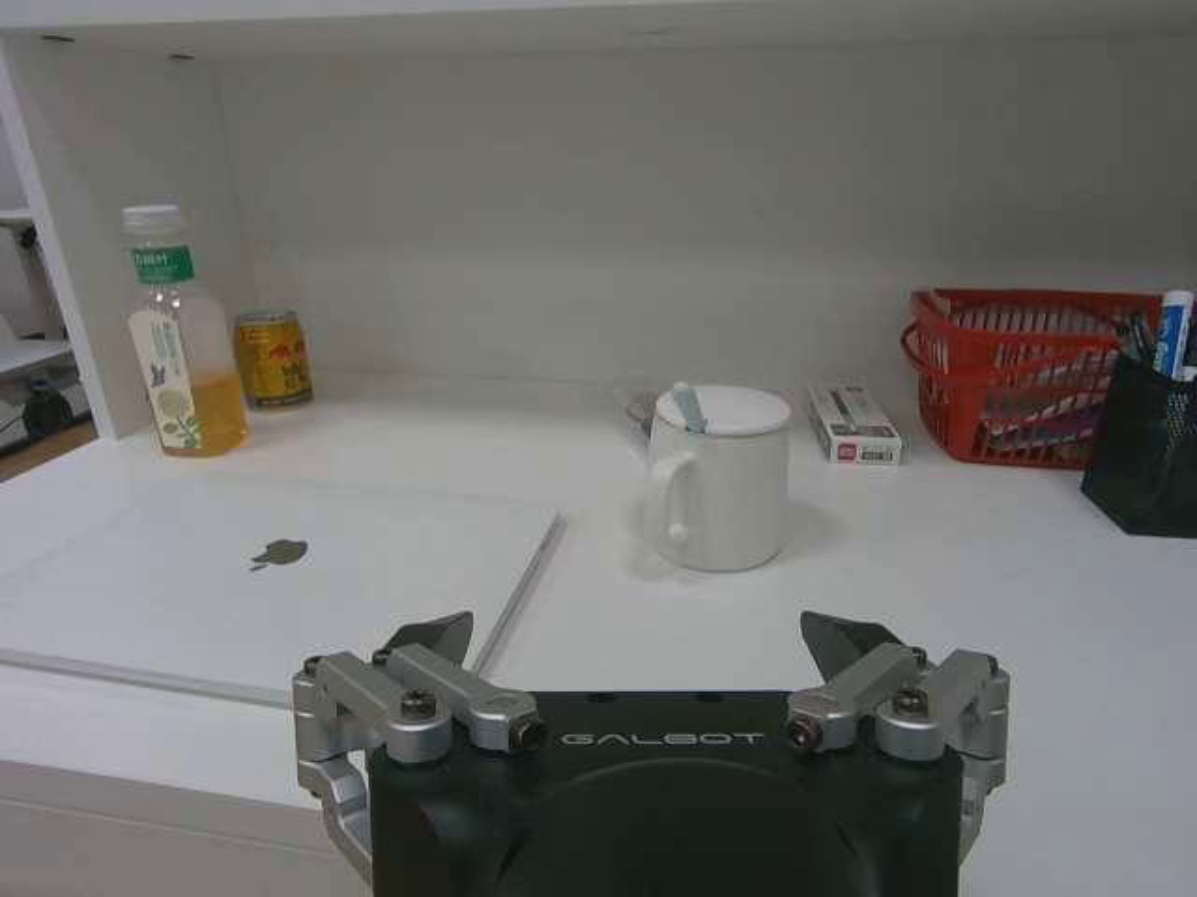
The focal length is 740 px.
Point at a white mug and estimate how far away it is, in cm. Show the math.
Location: (717, 479)
Edges: (712, 571), (720, 386)
Span in pixels = sqrt((720 - 712)^2 + (571 - 386)^2) = 185 px
Real span ≈ 11.9 cm
Distance = focal length * real span / span in pixels = 740 * 11.9 / 185 = 47.6 cm
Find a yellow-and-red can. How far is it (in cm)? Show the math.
Location: (274, 361)
Edges: (265, 314), (279, 406)
Span in pixels = sqrt((279 - 265)^2 + (406 - 314)^2) = 93 px
Real span ≈ 9.1 cm
Distance = focal length * real span / span in pixels = 740 * 9.1 / 93 = 72.4 cm
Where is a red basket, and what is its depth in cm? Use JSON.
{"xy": [1020, 372], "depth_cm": 55.8}
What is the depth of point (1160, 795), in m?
0.30
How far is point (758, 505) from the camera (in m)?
0.45
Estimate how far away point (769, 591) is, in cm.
44.2
